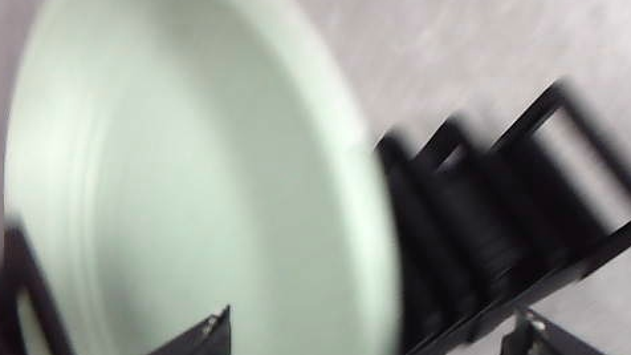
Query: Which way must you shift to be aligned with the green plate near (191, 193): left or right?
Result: left
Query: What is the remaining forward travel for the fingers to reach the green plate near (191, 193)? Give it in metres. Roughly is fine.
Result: 0.08 metres
